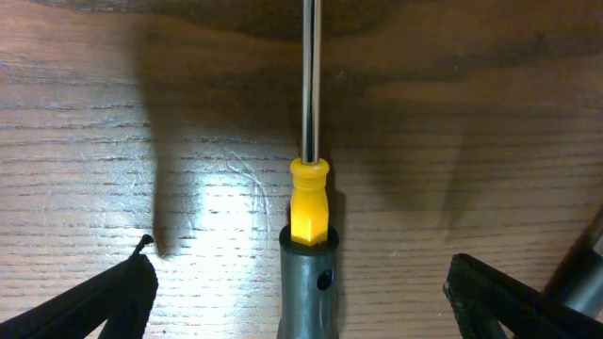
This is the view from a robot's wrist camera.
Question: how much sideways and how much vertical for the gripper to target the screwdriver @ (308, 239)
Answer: 0.3 cm right, then 1.7 cm up

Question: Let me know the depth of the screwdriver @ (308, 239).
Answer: ~8.7 cm

